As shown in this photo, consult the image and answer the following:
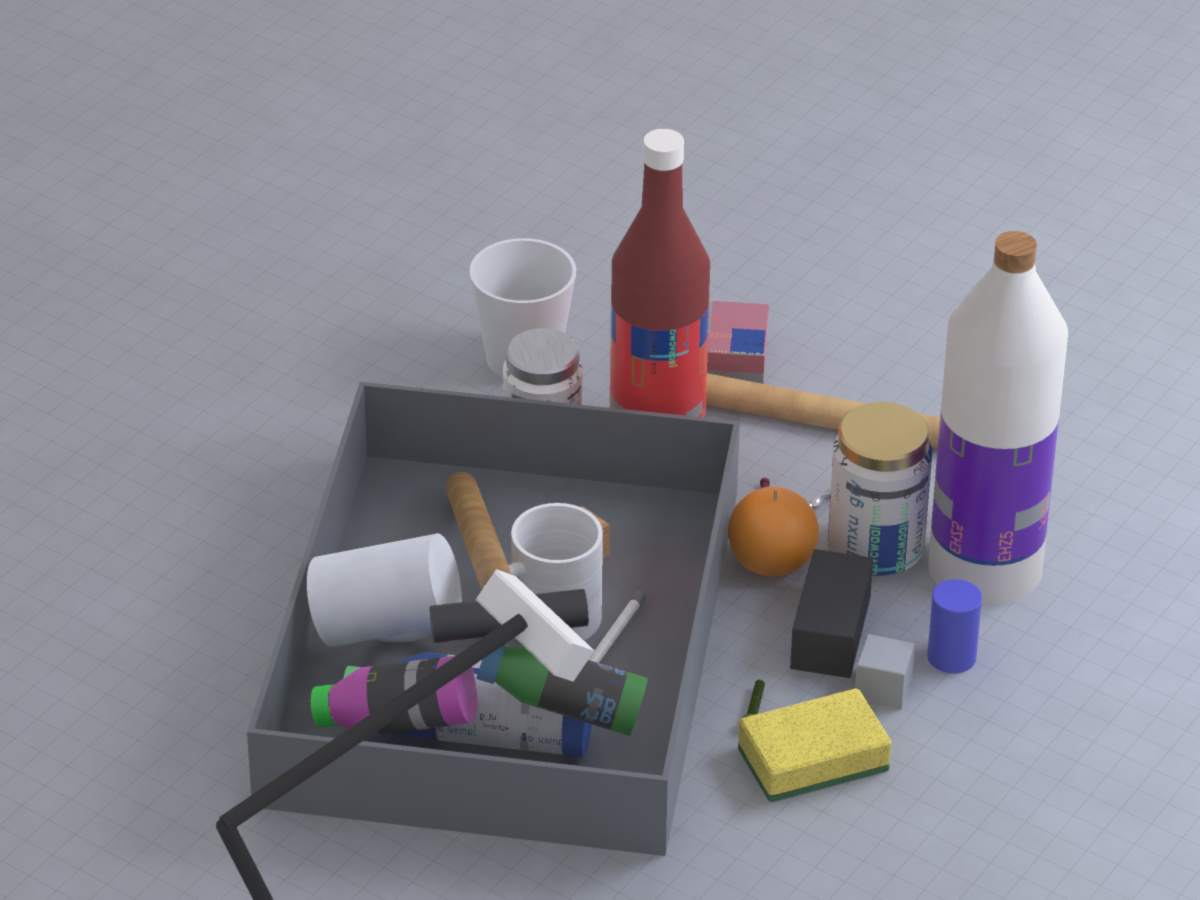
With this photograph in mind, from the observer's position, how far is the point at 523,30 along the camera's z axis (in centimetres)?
360.1

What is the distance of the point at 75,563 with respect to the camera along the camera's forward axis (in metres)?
3.032

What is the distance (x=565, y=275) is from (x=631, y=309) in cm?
19.1

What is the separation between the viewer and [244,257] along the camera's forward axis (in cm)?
333.3

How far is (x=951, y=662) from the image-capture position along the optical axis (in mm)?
2937

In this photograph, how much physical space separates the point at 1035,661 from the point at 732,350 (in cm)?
39.8

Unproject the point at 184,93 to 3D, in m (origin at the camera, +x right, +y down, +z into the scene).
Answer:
(-0.371, -0.318, 3.519)

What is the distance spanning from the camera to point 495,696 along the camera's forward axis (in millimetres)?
2836

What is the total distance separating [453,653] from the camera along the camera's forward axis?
2.953 metres

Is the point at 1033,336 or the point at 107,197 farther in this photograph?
the point at 107,197

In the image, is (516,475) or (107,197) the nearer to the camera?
(516,475)

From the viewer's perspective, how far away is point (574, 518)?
296.0cm

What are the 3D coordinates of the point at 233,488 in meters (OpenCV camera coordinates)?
(-0.288, 0.030, 3.102)

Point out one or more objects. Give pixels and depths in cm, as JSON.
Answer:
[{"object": "block", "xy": [885, 670], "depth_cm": 289.5}]

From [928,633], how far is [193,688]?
21.80 inches

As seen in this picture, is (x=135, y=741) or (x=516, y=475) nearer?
(x=135, y=741)

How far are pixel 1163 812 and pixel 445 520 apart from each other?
61.1 centimetres

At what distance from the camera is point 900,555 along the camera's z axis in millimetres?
3012
